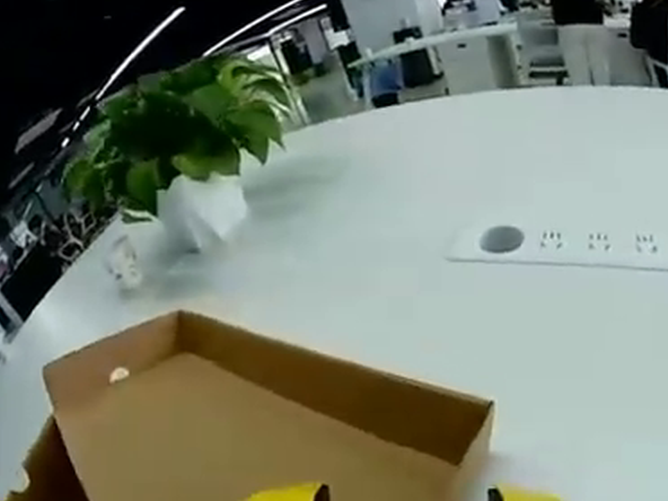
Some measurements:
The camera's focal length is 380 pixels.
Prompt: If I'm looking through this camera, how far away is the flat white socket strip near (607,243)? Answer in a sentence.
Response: Looking through the camera, the flat white socket strip near (607,243) is about 0.264 meters away.

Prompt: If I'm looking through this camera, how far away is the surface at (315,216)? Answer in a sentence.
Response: Looking through the camera, the surface at (315,216) is about 0.528 meters away.

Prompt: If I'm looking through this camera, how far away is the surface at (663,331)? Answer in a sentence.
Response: Looking through the camera, the surface at (663,331) is about 0.177 meters away.

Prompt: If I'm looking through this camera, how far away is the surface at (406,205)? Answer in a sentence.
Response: Looking through the camera, the surface at (406,205) is about 0.449 meters away.

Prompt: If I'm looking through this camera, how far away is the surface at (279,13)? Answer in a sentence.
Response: Looking through the camera, the surface at (279,13) is about 5.441 meters away.

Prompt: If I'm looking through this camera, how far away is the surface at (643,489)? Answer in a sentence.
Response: Looking through the camera, the surface at (643,489) is about 0.113 meters away.

